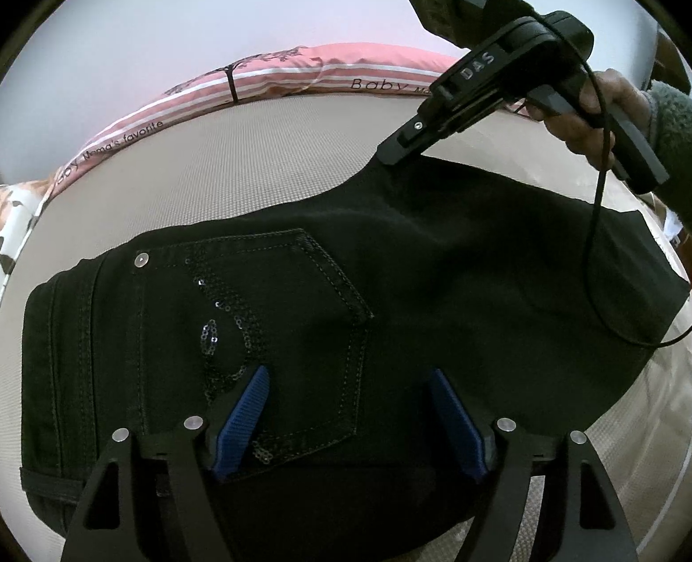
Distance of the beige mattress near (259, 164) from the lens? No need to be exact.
24 cm
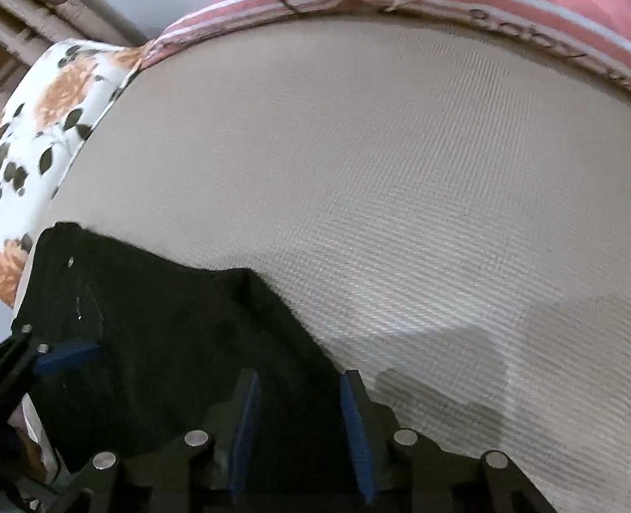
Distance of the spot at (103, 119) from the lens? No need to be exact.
45 cm
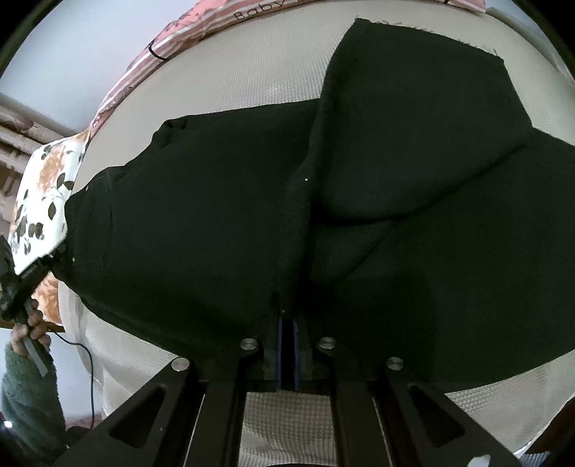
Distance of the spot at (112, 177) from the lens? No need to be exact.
22 cm
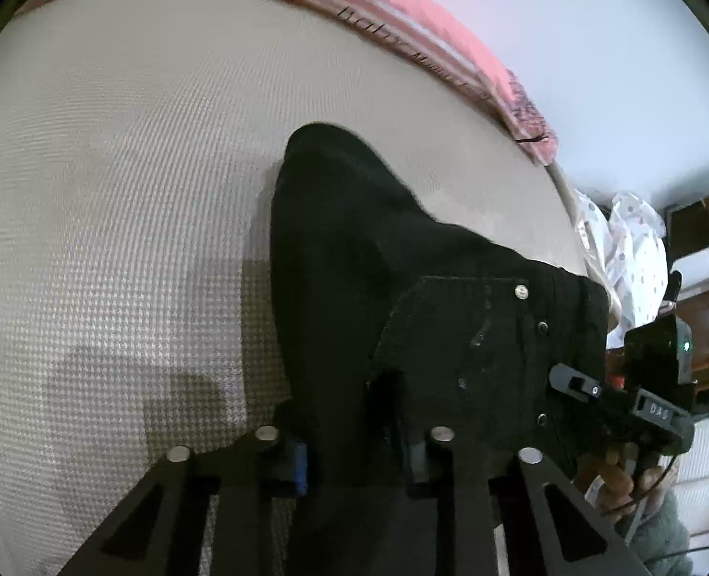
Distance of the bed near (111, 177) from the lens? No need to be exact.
10 cm
